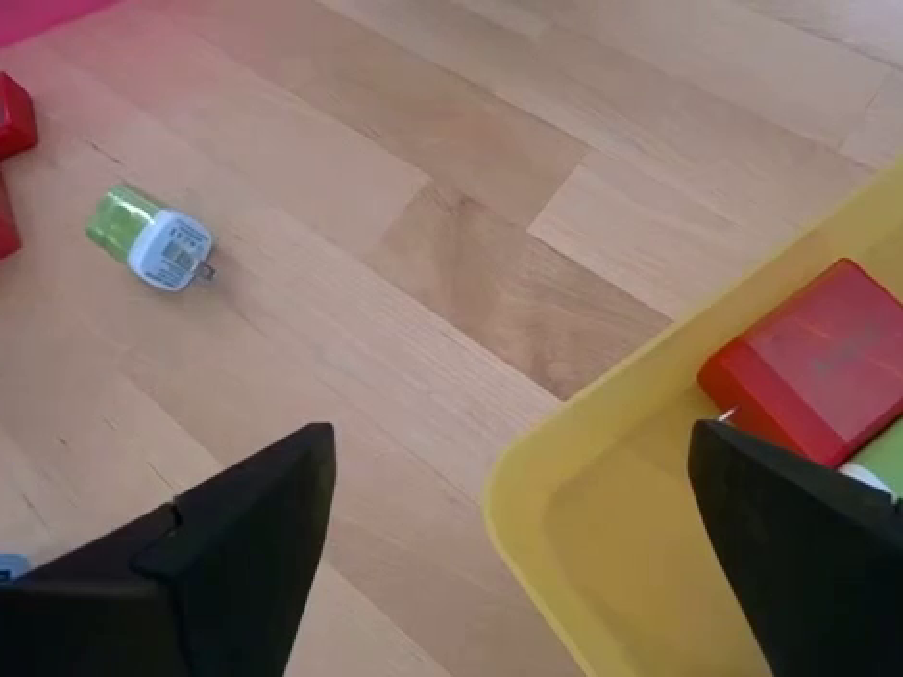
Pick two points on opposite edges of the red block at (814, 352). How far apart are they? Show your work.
Physical span ≈ 4.4 cm
Endpoints: (778, 308), (878, 430)
Span in pixels = √((878 - 778)² + (430 - 308)²) = 158 px
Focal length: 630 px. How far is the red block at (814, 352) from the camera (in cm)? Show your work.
Distance from the camera = focal length · physical span / span in pixels = 630 · 4.4 / 158 = 17.5 cm
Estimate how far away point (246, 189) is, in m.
0.27
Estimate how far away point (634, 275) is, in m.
0.23
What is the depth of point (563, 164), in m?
0.25
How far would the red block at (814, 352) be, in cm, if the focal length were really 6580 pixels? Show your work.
Distance from the camera = focal length · physical span / span in pixels = 6580 · 4.4 / 158 = 183.2 cm
